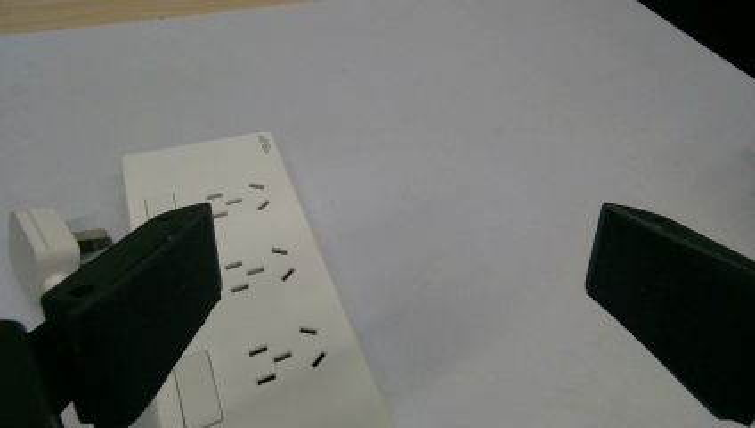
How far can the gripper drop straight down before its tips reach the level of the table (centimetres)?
11.4 centimeters
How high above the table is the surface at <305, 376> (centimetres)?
2.5 centimeters
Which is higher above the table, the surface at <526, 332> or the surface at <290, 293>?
the surface at <290, 293>
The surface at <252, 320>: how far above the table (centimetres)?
2.5 centimeters
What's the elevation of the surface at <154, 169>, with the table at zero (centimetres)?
2.3 centimeters
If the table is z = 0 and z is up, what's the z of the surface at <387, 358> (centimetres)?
0.0 centimeters
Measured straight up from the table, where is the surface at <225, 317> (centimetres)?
2.5 centimeters
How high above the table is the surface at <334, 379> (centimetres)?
2.5 centimeters
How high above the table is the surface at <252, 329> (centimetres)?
2.4 centimeters
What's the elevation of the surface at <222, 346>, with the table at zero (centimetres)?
2.5 centimeters
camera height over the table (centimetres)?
20.4 centimeters
